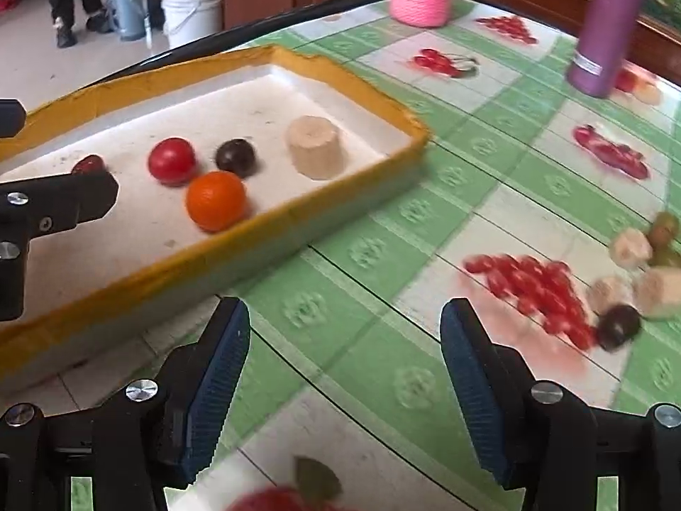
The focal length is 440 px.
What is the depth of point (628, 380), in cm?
19.0
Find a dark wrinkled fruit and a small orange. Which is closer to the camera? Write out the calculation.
Dark wrinkled fruit: pixel (618, 323), depth: about 19.7 cm
Small orange: pixel (216, 196), depth: about 23.1 cm
Comparison: 19.7 < 23.1
Closer: dark wrinkled fruit
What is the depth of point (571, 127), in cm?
37.8
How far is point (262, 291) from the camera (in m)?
0.221
